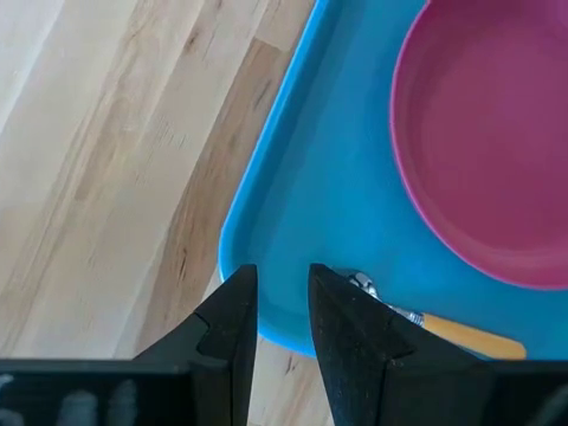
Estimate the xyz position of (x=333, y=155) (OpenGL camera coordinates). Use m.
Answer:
(0.037, 0.044, -0.302)

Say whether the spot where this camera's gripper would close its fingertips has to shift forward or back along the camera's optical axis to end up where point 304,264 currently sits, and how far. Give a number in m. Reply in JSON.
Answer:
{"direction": "forward", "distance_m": 0.185}

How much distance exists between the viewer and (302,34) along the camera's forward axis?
0.30 meters

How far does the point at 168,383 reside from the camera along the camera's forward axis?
0.114ft

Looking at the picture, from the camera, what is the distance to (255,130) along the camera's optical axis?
0.29 metres

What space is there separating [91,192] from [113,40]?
0.372 ft

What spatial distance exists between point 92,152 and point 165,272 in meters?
0.10

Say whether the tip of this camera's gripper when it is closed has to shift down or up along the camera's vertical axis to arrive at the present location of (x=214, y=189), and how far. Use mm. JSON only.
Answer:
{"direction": "up", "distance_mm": 37}

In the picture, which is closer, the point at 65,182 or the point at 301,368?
the point at 65,182

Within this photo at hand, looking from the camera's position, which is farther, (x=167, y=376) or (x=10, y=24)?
(x=10, y=24)

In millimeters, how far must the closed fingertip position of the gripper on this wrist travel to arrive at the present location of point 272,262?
180

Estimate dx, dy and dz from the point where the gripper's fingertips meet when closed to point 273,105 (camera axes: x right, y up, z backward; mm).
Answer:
(-9, 97, -167)

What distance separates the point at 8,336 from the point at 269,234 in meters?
0.20

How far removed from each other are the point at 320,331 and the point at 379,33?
285 mm

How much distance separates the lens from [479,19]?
31.9 centimetres

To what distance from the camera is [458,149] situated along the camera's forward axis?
0.32 m

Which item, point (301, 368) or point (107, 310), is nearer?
point (107, 310)

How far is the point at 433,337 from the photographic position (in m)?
0.07

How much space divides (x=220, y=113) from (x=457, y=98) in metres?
0.19

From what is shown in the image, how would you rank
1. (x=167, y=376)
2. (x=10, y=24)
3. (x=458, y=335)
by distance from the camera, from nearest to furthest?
(x=167, y=376) → (x=10, y=24) → (x=458, y=335)

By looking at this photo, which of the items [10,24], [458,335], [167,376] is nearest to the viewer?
[167,376]

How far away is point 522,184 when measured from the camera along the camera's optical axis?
32.7 centimetres

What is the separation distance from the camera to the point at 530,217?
326mm

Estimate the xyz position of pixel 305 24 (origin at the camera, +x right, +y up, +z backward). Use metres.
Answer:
(0.017, 0.148, -0.304)

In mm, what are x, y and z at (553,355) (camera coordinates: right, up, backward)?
(223, -119, -334)

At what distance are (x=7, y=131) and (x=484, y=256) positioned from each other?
1.176 ft

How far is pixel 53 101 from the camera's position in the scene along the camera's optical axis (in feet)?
0.86
